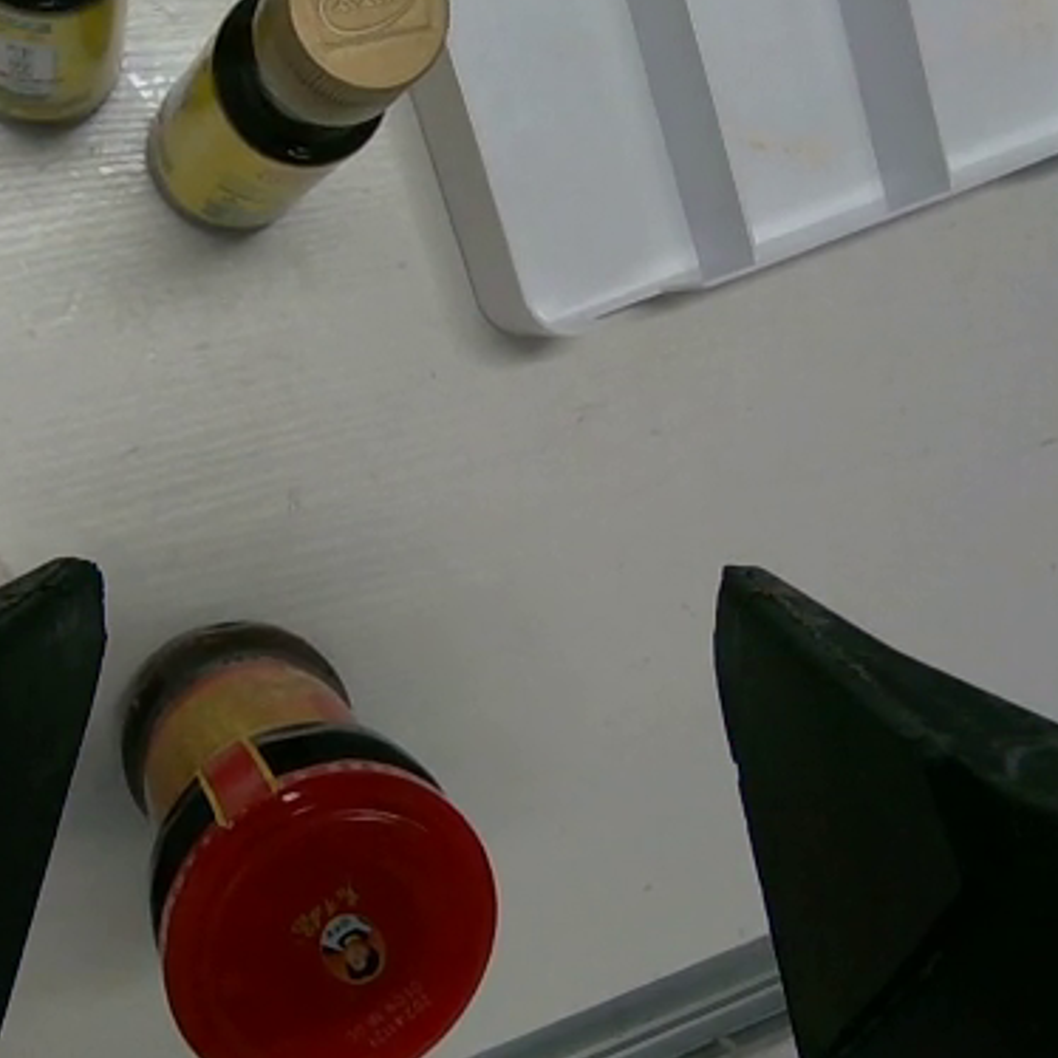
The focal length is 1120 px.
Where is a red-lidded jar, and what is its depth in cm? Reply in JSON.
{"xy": [323, 889], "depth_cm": 20.8}
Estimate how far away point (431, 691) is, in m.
0.358
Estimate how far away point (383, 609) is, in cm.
34.9
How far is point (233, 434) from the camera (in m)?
0.328
